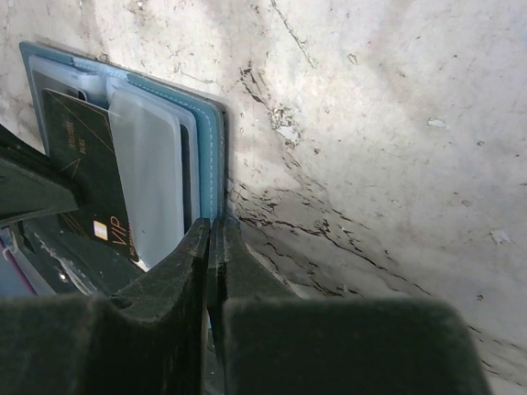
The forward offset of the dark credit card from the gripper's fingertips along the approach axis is 5.3 centimetres.
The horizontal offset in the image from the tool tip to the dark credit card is 6.6 centimetres left.
